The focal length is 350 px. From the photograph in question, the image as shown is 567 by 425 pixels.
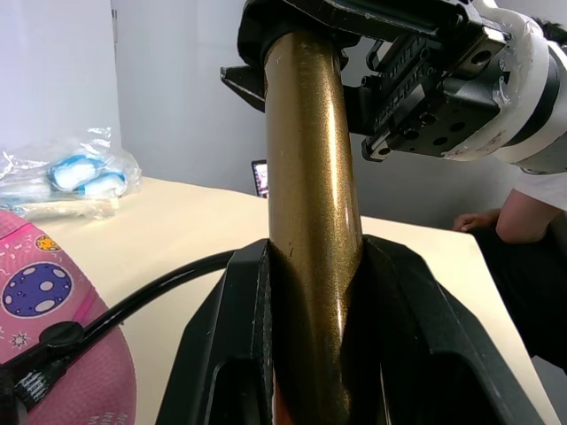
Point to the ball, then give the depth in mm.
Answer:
(49, 309), 145 mm

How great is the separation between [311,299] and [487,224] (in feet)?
3.22

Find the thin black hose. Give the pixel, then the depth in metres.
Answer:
[151, 297], 0.160 metres

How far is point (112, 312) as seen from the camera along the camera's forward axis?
145 mm

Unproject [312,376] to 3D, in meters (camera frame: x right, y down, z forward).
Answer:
(0.007, 0.035, 0.074)

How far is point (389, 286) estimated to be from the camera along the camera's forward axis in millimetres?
71

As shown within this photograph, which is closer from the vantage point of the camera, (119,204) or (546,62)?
(546,62)

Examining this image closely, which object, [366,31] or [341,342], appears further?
[366,31]

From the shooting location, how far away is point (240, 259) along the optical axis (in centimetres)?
8.2

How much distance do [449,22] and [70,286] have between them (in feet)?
0.61

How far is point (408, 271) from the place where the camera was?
7.0cm

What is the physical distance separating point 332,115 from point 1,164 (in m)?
0.64

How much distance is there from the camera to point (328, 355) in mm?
74

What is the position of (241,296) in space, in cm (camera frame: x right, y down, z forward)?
(-0.8, 1.6, 6.8)

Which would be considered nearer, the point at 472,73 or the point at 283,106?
the point at 283,106

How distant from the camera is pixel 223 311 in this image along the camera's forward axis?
0.07 m

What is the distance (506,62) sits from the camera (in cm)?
13.6

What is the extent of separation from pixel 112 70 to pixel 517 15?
925 millimetres

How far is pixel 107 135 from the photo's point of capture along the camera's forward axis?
650 millimetres
